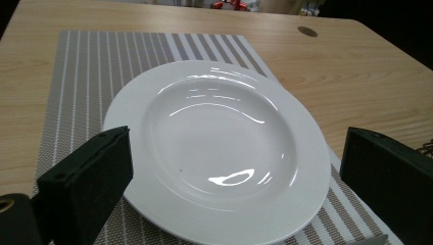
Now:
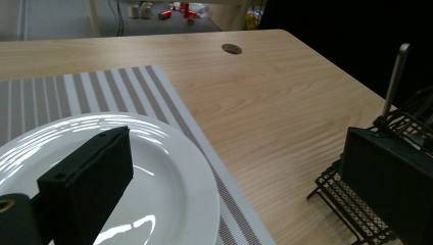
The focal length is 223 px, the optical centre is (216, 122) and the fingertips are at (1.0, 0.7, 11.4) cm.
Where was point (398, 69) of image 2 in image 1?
out of view
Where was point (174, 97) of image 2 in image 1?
[261, 64]
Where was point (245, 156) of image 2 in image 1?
[332, 124]
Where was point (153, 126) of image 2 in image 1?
[253, 79]
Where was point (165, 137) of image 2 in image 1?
[269, 91]
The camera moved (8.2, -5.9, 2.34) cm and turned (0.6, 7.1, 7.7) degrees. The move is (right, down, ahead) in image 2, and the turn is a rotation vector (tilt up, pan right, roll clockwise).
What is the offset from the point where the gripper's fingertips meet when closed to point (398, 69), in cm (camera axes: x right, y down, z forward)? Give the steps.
Match in image 1: out of view, so can't triangulate
Estimated depth: about 15.5 cm
Right of the camera: about 12.9 cm
Down from the camera: about -3.8 cm
From the fingertips = (right, down, depth) - fingertips = (12.9, -3.8, 15.5) - (1.0, 0.7, 11.4) = (11.9, -4.5, 4.1) cm
If I closed now, would that point be between the fingertips? no
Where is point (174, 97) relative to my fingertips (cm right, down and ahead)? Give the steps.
Match in image 1: (261, 64)
Lens distortion: small
Corrected for the turn = (261, 64) rotated by (-0.6, -7.1, -7.7) degrees = (225, 64)
Parallax in x = 225 - 174 = 51 px
Pixels from centre = 225 - 216 = 9 px
Depth = (focal length * move right - pixels from centre * move ahead) / parallax = (223 * 8.2 - 9 * 2.34) / 51 = (1828.6 - 21.06) / 51 = 1807.54 / 51 = 35.4 cm
Right of the camera = (x - centre x) * depth / focal length = (174 - 216) * 35.4 / 223 = -6.7 cm
Down from the camera = (y - centre y) * depth / focal length = (97 - 122) * 35.4 / 223 = -4.0 cm
From the fingertips = (right, down, depth) - fingertips = (-6.7, -4.0, 35.4) - (1.0, 0.7, 11.4) = (-7.7, -4.7, 24.0) cm
If I closed now, would that point be between the fingertips? no
